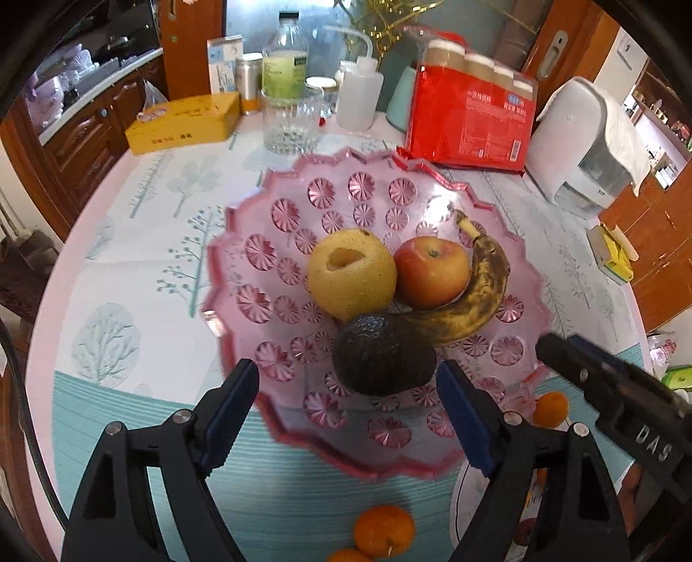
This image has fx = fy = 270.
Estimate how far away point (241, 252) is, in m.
0.178
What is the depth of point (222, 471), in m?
0.152
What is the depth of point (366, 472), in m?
0.113
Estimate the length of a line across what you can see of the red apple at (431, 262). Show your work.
Real size ~ 5.9 cm
Opposite edges: (429, 236), (435, 307)
Apparent size = sqrt((435 - 429)**2 + (307 - 236)**2) = 71 px
